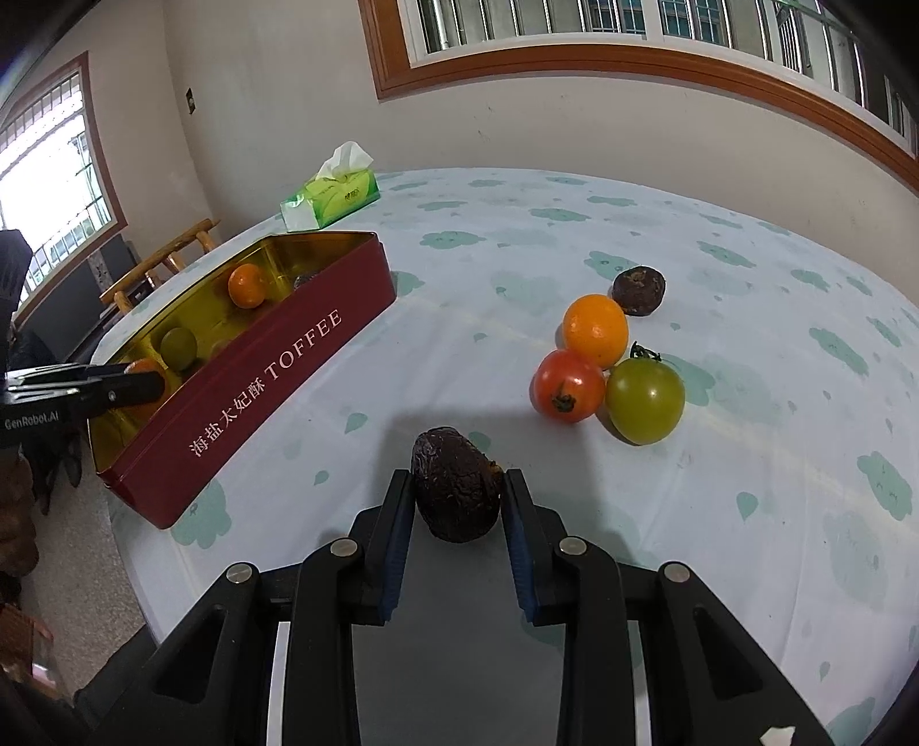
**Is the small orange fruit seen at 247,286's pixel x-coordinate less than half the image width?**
Yes.

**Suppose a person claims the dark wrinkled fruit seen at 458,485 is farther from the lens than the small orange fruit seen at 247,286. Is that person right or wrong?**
Wrong.

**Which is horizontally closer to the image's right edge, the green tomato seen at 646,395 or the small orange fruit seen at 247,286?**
The green tomato.

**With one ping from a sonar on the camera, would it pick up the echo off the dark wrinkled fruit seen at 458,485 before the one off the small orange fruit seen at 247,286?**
Yes.

